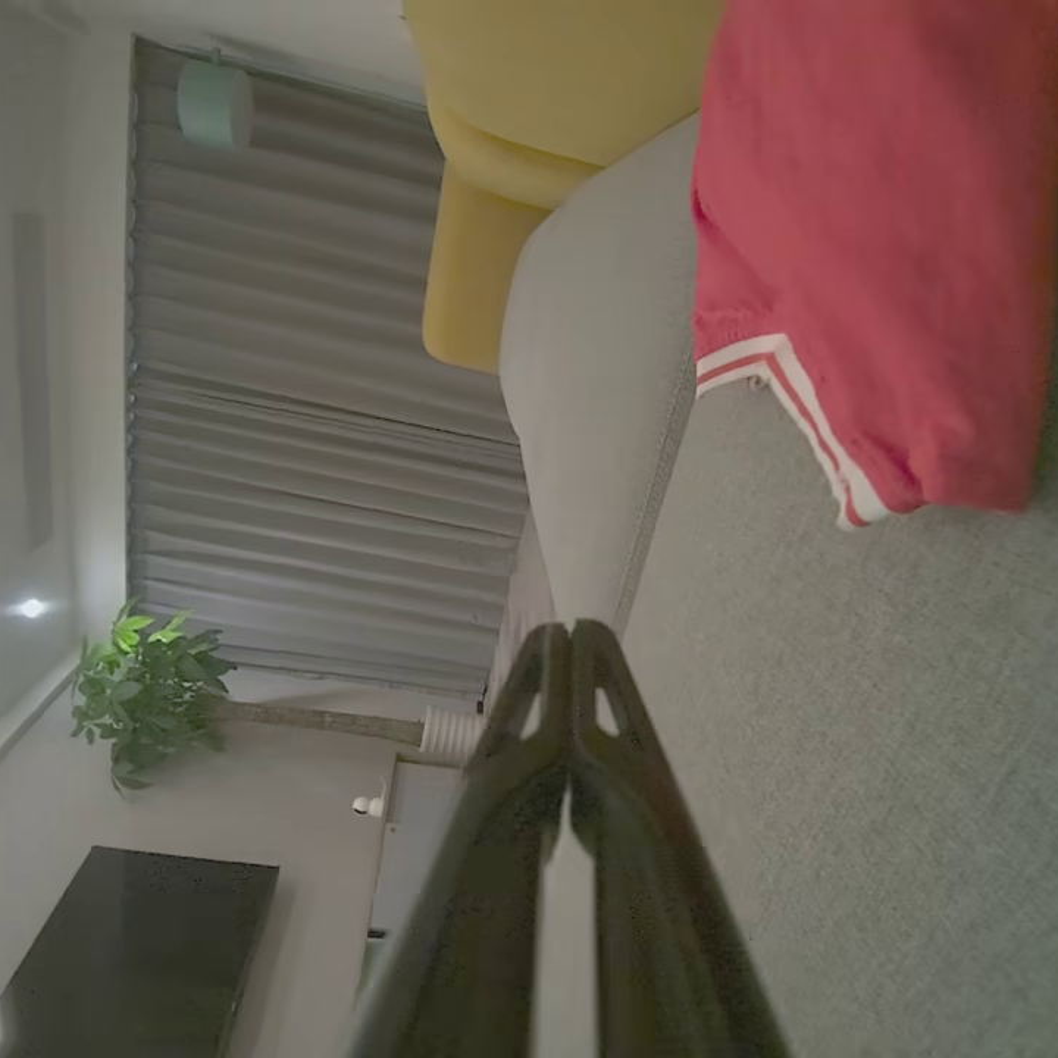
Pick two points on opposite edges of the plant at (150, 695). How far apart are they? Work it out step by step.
Actual span ~ 73.4 cm
Edge pixels: (139, 787), (160, 627)
Span in the image = sqrt((160 - 139)**2 + (787 - 627)**2) = 161 px
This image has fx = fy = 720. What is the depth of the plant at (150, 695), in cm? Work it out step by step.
Distance from the camera = focal length * actual span / span in the image = 720 * 73.4 / 161 = 328.2 cm
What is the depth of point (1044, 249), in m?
0.13
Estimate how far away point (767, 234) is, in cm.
19.3
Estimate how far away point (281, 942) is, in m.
2.67
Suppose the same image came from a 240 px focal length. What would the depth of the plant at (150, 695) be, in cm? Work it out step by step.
Distance from the camera = focal length * actual span / span in the image = 240 * 73.4 / 161 = 109.4 cm
